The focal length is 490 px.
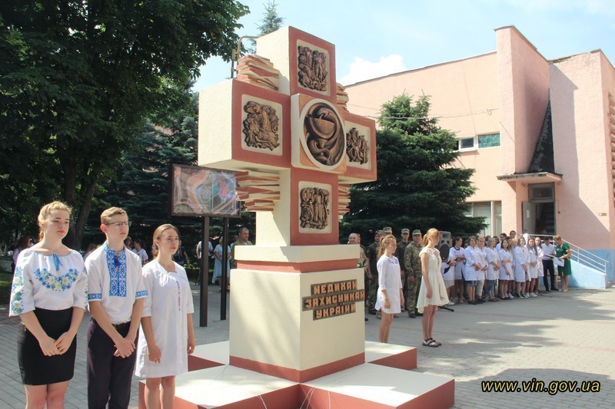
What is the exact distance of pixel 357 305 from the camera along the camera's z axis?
593 cm

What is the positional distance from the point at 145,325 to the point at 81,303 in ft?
1.85

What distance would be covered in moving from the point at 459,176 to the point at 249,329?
1236cm

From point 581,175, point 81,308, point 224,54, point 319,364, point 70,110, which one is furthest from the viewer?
point 581,175

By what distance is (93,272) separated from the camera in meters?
3.82

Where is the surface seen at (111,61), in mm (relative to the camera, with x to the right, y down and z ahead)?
(-5813, -4232, 14367)

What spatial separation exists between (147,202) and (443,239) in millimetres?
12799

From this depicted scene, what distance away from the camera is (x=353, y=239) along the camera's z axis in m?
10.5

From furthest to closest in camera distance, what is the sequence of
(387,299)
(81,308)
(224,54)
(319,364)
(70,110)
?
1. (224,54)
2. (70,110)
3. (387,299)
4. (319,364)
5. (81,308)

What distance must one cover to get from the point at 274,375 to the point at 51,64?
10.5 metres

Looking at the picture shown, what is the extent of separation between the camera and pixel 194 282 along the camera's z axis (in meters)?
19.8

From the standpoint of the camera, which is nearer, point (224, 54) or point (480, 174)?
point (224, 54)

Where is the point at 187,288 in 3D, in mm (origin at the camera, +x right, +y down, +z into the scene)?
(-1062, 744, 4312)

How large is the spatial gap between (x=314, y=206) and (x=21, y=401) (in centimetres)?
392

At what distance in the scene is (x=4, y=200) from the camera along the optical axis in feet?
45.9

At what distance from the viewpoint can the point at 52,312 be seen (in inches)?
140

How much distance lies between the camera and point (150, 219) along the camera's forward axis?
21.2 metres

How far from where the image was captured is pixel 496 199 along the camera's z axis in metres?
22.6

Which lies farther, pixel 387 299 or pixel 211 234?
pixel 211 234

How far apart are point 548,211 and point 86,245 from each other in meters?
22.0

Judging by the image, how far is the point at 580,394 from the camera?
5590mm

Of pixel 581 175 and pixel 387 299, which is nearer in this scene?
pixel 387 299

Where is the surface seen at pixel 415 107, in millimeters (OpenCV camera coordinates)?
(3828, -3433, 17203)
